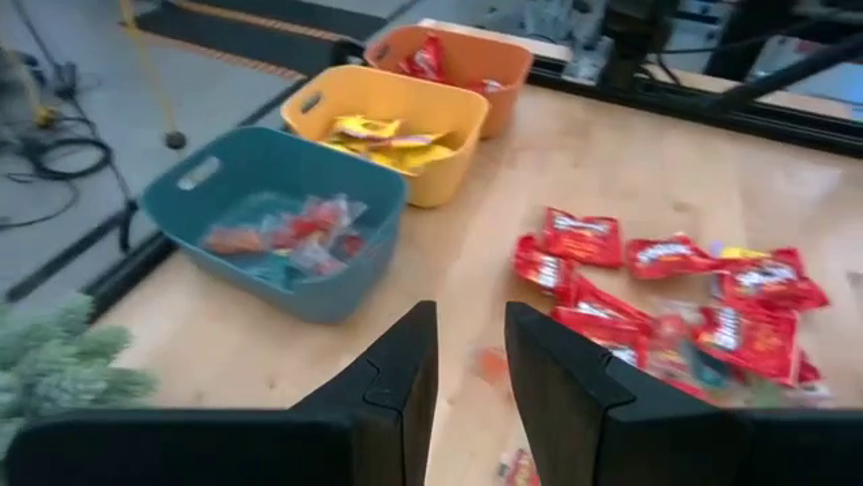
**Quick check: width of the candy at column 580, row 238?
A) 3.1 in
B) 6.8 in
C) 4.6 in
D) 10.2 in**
A) 3.1 in

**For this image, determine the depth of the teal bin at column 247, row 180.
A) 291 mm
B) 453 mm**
B) 453 mm

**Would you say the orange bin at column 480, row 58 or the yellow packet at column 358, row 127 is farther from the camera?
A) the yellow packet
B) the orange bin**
B) the orange bin

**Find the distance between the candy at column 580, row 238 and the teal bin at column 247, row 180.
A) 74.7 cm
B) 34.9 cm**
B) 34.9 cm

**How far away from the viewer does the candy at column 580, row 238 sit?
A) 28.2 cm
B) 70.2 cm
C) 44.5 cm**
C) 44.5 cm

